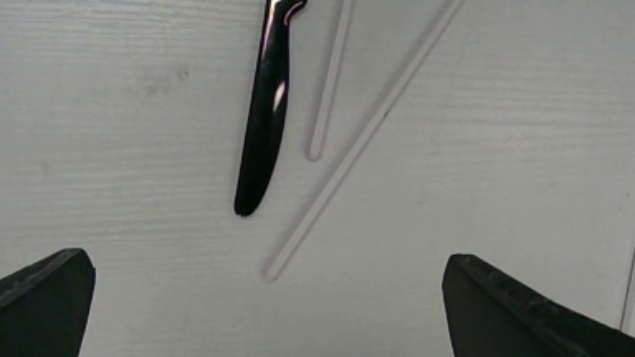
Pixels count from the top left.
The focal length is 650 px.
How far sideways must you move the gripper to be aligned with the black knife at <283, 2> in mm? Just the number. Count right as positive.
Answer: +1
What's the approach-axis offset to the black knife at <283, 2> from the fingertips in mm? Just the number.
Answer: 174
